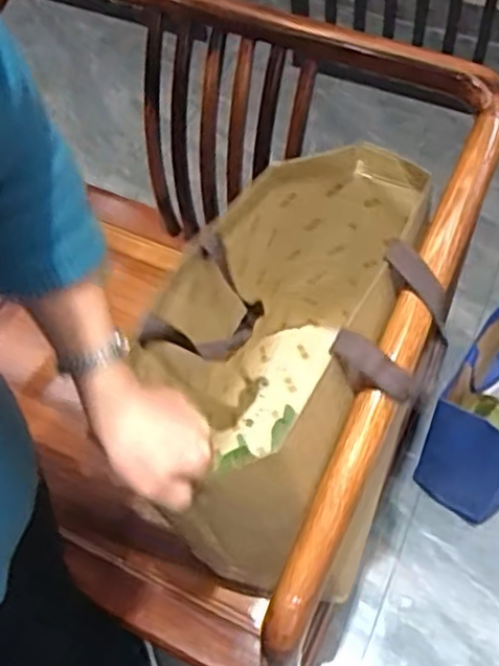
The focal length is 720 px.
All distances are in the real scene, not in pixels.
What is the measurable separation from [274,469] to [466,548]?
81.5cm

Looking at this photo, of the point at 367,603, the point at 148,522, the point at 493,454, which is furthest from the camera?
the point at 367,603

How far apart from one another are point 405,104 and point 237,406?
3.738ft

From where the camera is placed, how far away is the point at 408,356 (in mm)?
605

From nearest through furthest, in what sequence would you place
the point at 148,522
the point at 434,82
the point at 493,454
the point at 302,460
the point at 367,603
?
the point at 302,460 < the point at 434,82 < the point at 148,522 < the point at 493,454 < the point at 367,603

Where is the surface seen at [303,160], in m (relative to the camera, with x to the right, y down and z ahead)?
(0.054, -0.170, 0.696)

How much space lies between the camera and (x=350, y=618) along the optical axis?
1.198 m

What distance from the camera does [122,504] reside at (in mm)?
854

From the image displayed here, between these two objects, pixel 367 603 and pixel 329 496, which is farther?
pixel 367 603

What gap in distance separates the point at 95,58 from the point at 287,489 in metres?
1.651

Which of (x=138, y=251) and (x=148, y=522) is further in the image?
(x=138, y=251)

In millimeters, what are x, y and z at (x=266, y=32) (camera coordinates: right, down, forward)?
(18, -321, 747)

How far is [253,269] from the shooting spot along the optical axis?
79.2 centimetres

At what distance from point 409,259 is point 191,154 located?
409 mm

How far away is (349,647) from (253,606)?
0.448m

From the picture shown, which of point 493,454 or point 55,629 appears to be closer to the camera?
point 493,454

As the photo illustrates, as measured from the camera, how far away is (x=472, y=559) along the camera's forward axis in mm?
1219

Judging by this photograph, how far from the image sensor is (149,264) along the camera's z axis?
104.2 centimetres

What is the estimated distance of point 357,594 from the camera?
3.978 ft

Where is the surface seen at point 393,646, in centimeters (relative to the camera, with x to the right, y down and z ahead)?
(22.8, 49.0, 116.9)

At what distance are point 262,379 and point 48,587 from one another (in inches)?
18.14

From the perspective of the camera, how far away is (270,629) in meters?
0.571

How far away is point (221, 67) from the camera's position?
80.0 centimetres
